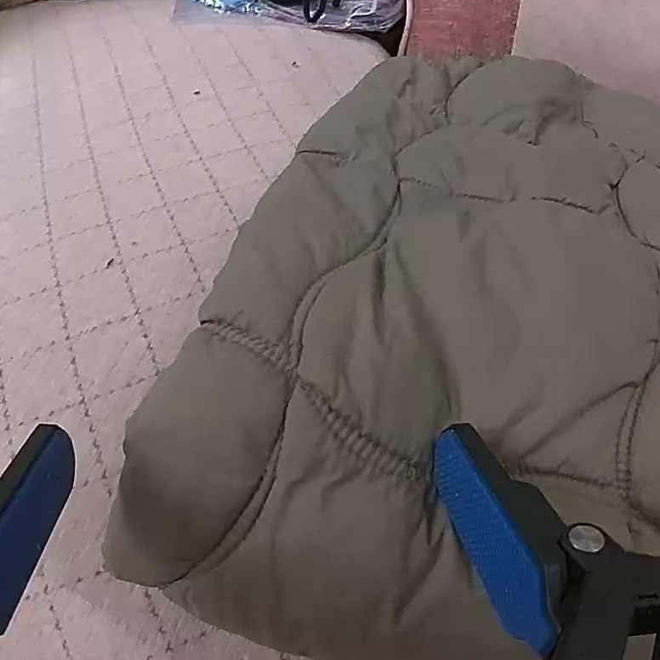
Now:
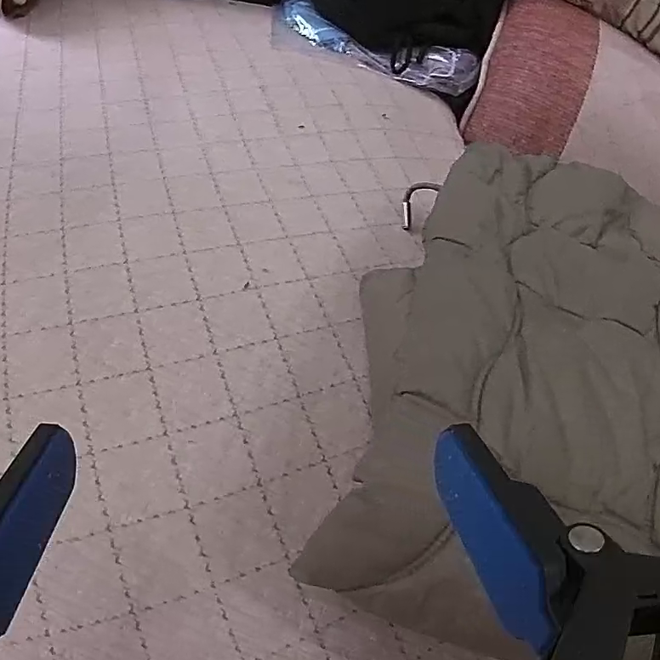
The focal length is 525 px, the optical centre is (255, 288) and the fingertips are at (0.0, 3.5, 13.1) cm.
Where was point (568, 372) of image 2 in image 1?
[455, 268]
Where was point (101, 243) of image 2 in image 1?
out of view
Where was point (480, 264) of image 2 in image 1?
[352, 169]
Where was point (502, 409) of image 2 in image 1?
[337, 329]
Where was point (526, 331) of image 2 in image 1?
[395, 227]
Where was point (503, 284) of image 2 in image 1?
[374, 182]
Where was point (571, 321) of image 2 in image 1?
[477, 207]
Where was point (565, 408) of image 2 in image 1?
[442, 317]
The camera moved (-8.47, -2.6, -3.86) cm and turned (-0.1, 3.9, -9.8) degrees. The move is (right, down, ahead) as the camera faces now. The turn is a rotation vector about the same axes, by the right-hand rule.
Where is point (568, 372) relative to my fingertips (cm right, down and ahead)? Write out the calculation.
In image 1: (455, 268)
Lens distortion: too large to triangulate
Estimated depth: about 19.3 cm
Right of the camera: about 13.3 cm
Down from the camera: about 3.6 cm
Offset = (right, down, depth) - fingertips = (13.3, 3.6, 19.3) - (0.0, 3.5, 13.1) = (13.3, 0.1, 6.2) cm
Between the fingers? no
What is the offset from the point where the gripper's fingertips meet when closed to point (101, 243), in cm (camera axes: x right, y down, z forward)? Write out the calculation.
In image 1: out of view, so can't triangulate
Estimated depth: about 29.4 cm
Right of the camera: about -8.9 cm
Down from the camera: about -2.6 cm
Offset = (right, down, depth) - fingertips = (-8.9, -2.6, 29.4) - (0.0, 3.5, 13.1) = (-8.9, -6.1, 16.3) cm
Between the fingers? no
